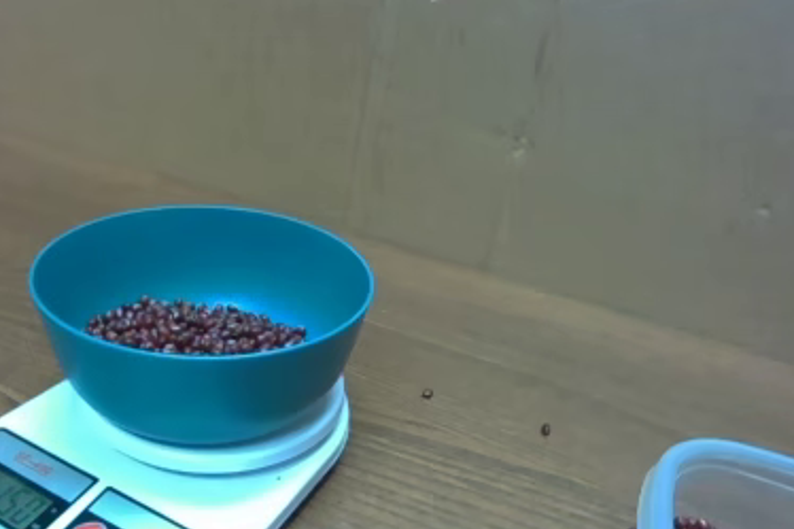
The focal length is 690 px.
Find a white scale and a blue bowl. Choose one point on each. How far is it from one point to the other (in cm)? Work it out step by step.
White scale: pixel (134, 519), depth ≈ 30.7 cm
Blue bowl: pixel (206, 253), depth ≈ 42.2 cm
Difference in the image plane ≈ 13.2 cm
Depth difference = 42.2 − 30.7 = 11.5 cm
Straight-line distance = √(difference in the image plane² + depth difference²) = √(13.2² + 11.5²) = 17.5 cm
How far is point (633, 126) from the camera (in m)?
0.54
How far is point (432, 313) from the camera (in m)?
0.56
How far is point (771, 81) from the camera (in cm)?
48.8
